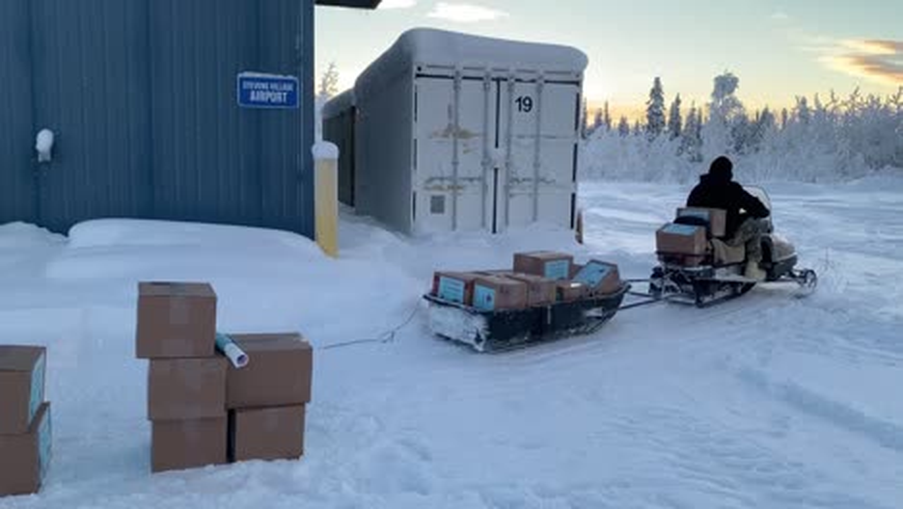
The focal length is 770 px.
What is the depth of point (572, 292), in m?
7.293
